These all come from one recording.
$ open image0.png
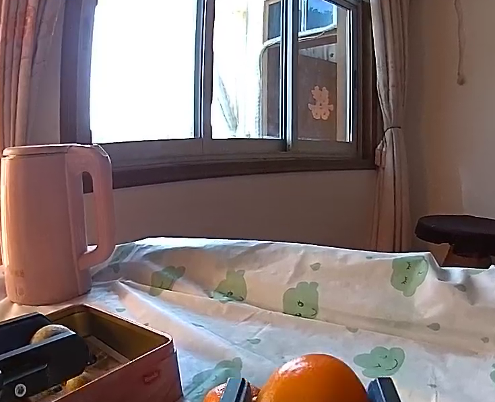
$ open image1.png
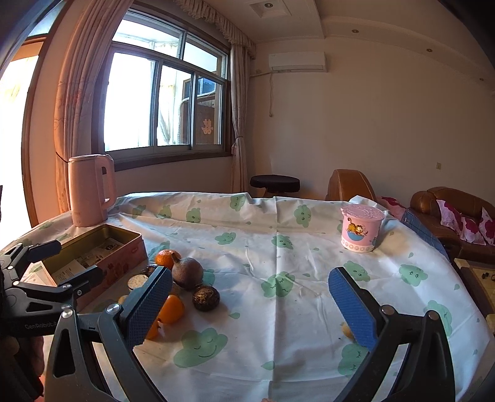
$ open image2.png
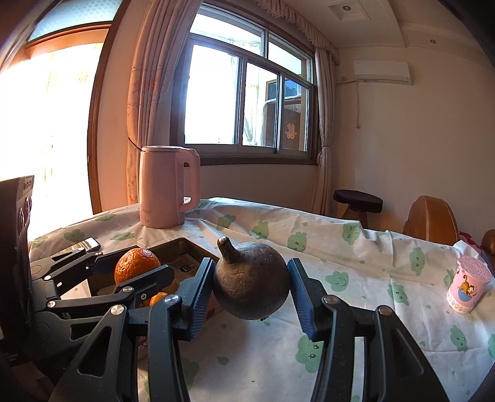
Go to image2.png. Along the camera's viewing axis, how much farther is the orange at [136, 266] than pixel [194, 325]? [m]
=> 0.06
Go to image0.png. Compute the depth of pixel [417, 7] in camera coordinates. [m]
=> 2.44
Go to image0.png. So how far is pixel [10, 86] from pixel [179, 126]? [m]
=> 0.77
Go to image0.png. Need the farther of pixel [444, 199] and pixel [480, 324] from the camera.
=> pixel [444, 199]
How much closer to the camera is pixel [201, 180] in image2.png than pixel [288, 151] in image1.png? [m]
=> 1.10
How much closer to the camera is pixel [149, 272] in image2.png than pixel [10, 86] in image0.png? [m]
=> 0.86
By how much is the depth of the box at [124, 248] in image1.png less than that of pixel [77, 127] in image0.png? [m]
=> 0.99
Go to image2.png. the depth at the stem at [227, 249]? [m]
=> 0.09
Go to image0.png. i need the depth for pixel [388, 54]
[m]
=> 2.21
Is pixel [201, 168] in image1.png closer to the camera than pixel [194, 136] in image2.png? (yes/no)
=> no
